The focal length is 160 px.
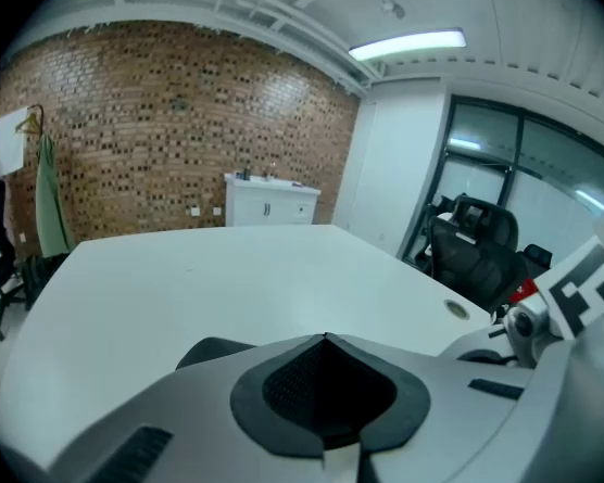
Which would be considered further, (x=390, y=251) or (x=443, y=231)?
(x=390, y=251)

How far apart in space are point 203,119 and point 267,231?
5.693 feet

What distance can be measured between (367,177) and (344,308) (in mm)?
2407

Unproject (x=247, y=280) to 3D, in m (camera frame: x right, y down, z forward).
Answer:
(-0.091, 0.064, 0.263)

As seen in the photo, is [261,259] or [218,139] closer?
[261,259]

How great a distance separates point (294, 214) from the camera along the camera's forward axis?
1.856 m

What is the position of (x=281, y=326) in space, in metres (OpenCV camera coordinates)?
(-0.027, 0.106, 0.191)

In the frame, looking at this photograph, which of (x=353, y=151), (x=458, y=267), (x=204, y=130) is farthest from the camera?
(x=353, y=151)

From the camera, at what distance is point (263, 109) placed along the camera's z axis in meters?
1.591

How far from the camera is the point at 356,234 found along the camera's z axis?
96.88 inches

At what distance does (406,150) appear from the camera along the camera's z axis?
5.562ft

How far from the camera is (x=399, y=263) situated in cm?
42.2

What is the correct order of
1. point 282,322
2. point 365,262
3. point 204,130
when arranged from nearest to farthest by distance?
point 282,322, point 365,262, point 204,130

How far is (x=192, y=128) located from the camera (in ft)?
4.378

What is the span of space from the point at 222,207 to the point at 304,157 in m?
1.240

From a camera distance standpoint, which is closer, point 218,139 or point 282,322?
point 282,322

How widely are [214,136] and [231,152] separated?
250 millimetres

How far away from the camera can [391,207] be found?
1.960 meters

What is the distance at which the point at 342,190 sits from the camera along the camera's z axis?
2611 millimetres

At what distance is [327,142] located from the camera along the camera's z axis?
2195 millimetres

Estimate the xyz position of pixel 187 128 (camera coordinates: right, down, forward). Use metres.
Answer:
(-1.136, -1.113, 1.305)

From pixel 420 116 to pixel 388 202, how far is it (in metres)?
1.200

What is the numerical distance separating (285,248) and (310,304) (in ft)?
0.605
